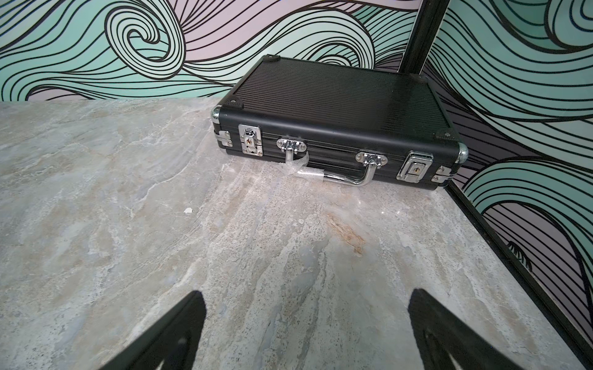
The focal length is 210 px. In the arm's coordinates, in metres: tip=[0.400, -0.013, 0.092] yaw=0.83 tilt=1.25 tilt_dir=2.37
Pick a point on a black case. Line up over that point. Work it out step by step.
Black case: pixel (349, 109)
Going straight down, the gripper lands at: (290, 343)
Gap right in the image ≈ 0.063 m
Gap up in the image ≈ 0.224 m
Image right, in the arm's axes = (cos(yaw), sin(yaw)) = (cos(0.83), sin(0.83)) = (0.675, 0.738)
Image up, in the arm's axes = (-sin(yaw), cos(yaw)) = (-0.738, 0.675)
Move = gap right · image right + gap up · image up = 0.063 · (0.675, 0.738) + 0.224 · (-0.738, 0.675) = (-0.123, 0.198) m
Goal = tip + move = (0.400, -0.013) + (-0.123, 0.198) = (0.277, 0.185) m
Length of the move = √((-0.123)² + 0.198²) = 0.233 m
Lined up before moving (within 0.02 m)? 0.233 ≥ 0.02, so no
